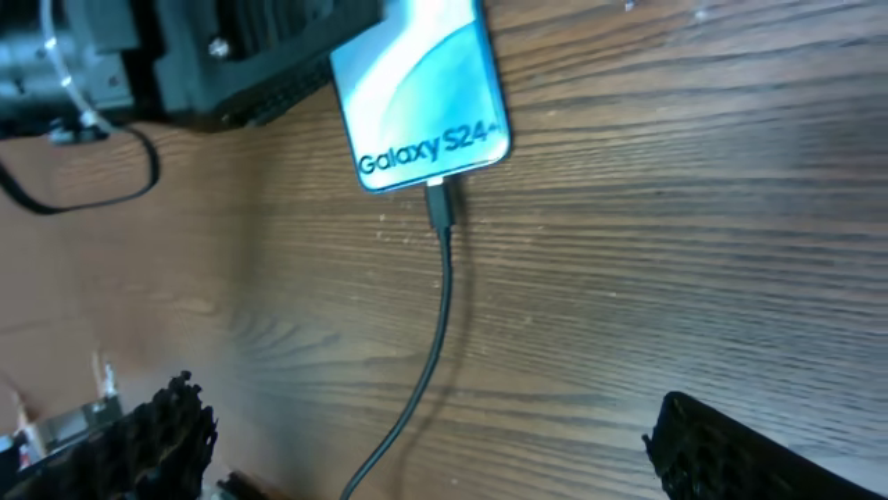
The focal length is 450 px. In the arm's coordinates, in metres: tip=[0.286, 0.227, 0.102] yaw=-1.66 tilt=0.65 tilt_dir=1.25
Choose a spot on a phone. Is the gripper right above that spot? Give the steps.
Phone: pixel (415, 96)
Going straight down, the gripper lands at: (607, 271)
Gap right in the image ≈ -0.089 m
Gap up in the image ≈ 0.067 m
Image right, in the arm's axes = (cos(yaw), sin(yaw)) = (cos(-1.66), sin(-1.66)) = (-0.089, -0.996)
Image up, in the arm's axes = (-sin(yaw), cos(yaw)) = (0.996, -0.089)
Move = gap right · image right + gap up · image up = -0.089 · (-0.089, -0.996) + 0.067 · (0.996, -0.089) = (0.075, 0.083) m
New position = tip + move = (0.286, 0.227) + (0.075, 0.083) = (0.361, 0.310) m
Distance to move = √(0.075² + 0.083²) = 0.112 m
Lined up (within 0.02 m)? 0.112 ≥ 0.02, so no
